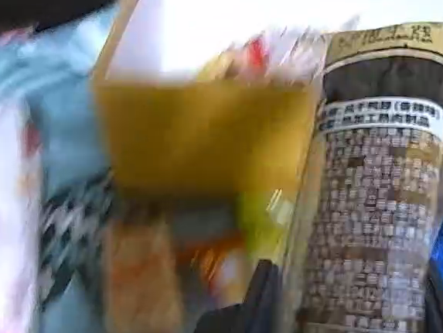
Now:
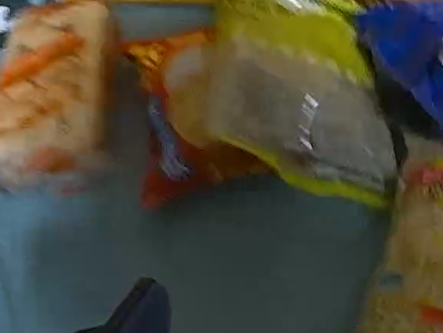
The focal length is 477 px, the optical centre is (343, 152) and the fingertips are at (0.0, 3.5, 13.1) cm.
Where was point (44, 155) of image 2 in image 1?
out of view
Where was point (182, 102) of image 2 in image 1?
[231, 292]
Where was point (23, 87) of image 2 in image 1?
[129, 288]
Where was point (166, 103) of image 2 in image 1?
[222, 293]
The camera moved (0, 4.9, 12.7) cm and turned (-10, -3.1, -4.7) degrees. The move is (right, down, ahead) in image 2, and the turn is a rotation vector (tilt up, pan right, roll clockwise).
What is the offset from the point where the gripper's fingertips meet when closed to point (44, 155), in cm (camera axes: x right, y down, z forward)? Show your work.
In image 1: out of view, so can't triangulate
Estimated depth ≈ 14.0 cm
Right of the camera ≈ -10.2 cm
Down from the camera ≈ 0.1 cm
From the fingertips = (right, down, depth) - fingertips = (-10.2, 0.1, 14.0) - (0.0, 3.5, 13.1) = (-10.2, -3.4, 0.9) cm
Between the fingers? no
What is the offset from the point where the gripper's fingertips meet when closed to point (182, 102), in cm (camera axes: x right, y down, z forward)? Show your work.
In image 1: (231, 292)
Lens distortion: too large to triangulate
Estimated depth ≈ 16.2 cm
Right of the camera ≈ -5.7 cm
Down from the camera ≈ -1.8 cm
From the fingertips = (right, down, depth) - fingertips = (-5.7, -1.8, 16.2) - (0.0, 3.5, 13.1) = (-5.7, -5.3, 3.1) cm
Between the fingers? no
